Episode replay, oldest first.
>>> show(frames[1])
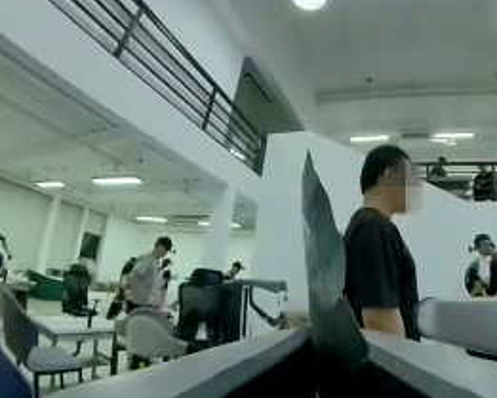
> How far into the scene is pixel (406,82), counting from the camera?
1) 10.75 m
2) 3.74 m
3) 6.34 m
3
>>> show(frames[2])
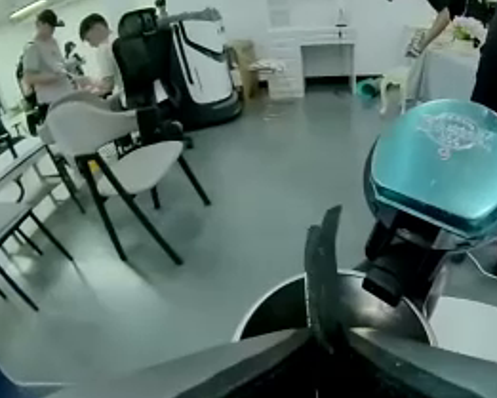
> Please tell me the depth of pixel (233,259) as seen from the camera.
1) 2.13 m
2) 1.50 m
2
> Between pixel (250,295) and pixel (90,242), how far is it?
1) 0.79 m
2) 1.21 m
2
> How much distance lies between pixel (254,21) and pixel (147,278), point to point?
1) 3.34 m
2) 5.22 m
1
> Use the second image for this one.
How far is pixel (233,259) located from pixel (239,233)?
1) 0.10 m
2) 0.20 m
2
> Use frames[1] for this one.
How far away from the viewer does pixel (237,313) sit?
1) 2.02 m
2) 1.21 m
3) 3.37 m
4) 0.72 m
3
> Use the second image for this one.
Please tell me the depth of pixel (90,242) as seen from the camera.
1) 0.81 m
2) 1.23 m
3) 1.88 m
3
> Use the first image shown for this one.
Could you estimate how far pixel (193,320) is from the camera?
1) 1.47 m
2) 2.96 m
2
